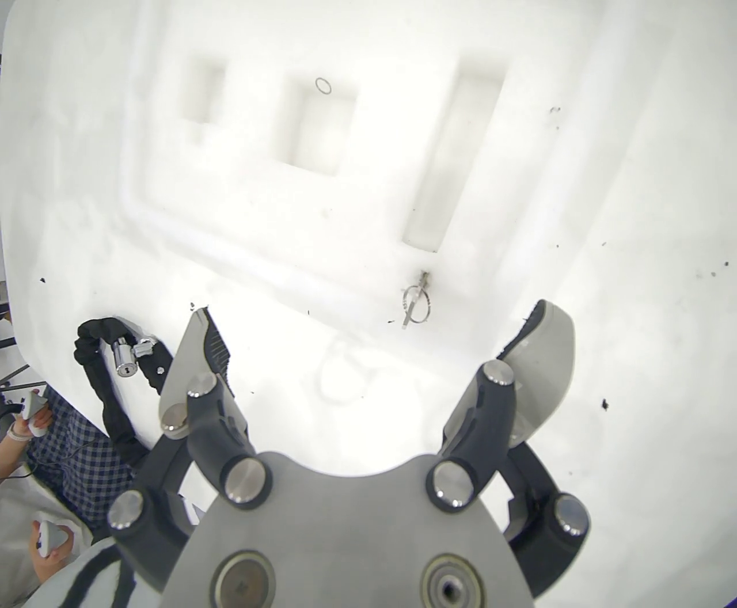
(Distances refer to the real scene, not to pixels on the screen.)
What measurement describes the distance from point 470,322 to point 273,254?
0.129 metres

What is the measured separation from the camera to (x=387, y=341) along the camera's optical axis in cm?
21.0

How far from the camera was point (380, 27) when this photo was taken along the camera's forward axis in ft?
0.457

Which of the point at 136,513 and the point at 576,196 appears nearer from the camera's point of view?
the point at 136,513

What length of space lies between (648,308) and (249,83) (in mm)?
281

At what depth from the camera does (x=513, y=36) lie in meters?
0.119

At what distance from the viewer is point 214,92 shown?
0.182 meters

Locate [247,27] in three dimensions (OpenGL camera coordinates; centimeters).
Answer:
(-6.9, 16.8, -16.3)

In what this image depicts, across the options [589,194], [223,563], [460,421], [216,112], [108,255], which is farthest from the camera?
[108,255]

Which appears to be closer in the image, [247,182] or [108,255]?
[247,182]

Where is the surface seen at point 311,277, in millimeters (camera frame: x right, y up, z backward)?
(-30, 10, -176)

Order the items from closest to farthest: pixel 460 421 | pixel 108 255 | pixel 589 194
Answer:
pixel 460 421
pixel 589 194
pixel 108 255

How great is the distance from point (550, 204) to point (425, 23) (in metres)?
0.111

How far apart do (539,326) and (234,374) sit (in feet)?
0.901

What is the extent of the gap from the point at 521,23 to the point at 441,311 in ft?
0.475

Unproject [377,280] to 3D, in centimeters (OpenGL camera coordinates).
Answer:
(1.1, 0.7, -16.5)

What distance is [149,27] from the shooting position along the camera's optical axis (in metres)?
0.184

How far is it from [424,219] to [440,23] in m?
0.098

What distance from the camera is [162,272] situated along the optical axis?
0.280 metres

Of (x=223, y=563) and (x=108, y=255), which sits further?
(x=108, y=255)

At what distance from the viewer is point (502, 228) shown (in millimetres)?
136

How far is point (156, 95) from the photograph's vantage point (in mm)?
197

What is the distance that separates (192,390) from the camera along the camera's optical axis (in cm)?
8.5
